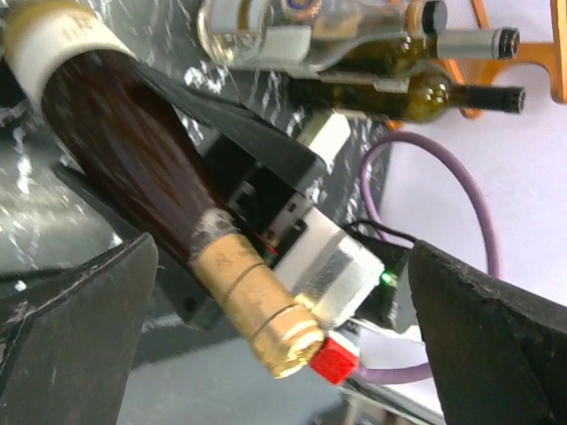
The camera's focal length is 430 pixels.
Which side of the black cap located at [433, 18] is the midpoint between the black cap located at [433, 18] and the wine bottle located at [114, 123], left or right?
left
If the wine bottle located at [114, 123] is towed to the left on screen, is it being pulled toward the black cap located at [433, 18]?
no
